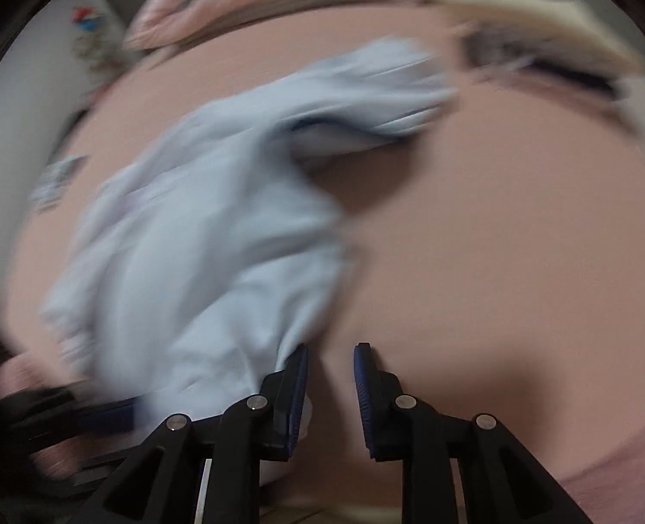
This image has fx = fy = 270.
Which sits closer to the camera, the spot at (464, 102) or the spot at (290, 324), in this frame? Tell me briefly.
The spot at (290, 324) is closest.

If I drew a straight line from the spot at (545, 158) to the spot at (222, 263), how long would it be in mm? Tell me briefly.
About 186 mm, straight-line.

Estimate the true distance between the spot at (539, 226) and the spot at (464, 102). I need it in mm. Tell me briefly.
About 101 mm.

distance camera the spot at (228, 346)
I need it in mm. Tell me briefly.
Close to 103 mm.

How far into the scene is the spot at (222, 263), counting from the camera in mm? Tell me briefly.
Depth: 115 mm.

